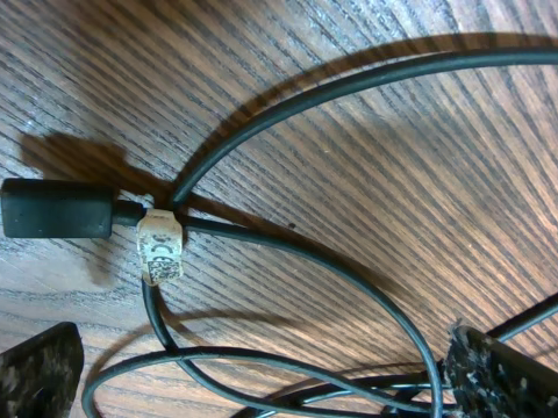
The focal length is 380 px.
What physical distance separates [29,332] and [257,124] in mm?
95

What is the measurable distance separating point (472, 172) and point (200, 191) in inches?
2.65

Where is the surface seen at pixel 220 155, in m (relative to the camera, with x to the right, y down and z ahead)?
(-0.013, -0.012, 0.082)

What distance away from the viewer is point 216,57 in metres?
0.074

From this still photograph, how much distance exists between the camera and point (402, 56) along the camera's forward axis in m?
0.078

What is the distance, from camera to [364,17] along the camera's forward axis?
0.073m

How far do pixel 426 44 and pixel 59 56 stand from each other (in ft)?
0.237

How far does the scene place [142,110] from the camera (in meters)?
0.078

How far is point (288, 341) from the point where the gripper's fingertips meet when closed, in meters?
0.033

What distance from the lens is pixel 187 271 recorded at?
10.4cm

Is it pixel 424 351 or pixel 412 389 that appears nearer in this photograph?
pixel 424 351

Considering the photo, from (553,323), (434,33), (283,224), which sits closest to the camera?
(434,33)

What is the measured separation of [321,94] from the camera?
7.9 cm

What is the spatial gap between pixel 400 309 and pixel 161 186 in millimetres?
76

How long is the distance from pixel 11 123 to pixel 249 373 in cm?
10.5

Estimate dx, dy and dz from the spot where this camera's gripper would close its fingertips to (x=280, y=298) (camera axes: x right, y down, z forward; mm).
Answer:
(4, -7, 18)

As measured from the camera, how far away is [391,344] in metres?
0.131

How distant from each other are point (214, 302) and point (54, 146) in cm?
6.0

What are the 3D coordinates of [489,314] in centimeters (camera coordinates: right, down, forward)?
(7.0, 3.5, 12.7)

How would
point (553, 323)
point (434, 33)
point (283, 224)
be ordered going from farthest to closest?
1. point (553, 323)
2. point (283, 224)
3. point (434, 33)

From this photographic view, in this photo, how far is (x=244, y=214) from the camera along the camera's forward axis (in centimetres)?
9.5

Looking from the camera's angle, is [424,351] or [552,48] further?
[424,351]

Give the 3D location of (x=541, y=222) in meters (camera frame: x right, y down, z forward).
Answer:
(0.073, 0.004, 0.107)

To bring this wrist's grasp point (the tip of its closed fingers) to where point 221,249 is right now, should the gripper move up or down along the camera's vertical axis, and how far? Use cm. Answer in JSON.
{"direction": "up", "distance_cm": 2.3}

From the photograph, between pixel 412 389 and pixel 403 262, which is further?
pixel 412 389

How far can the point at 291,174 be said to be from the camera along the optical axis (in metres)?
0.090

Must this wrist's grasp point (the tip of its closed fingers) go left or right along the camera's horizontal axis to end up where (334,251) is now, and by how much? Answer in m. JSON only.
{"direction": "right", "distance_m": 0.019}
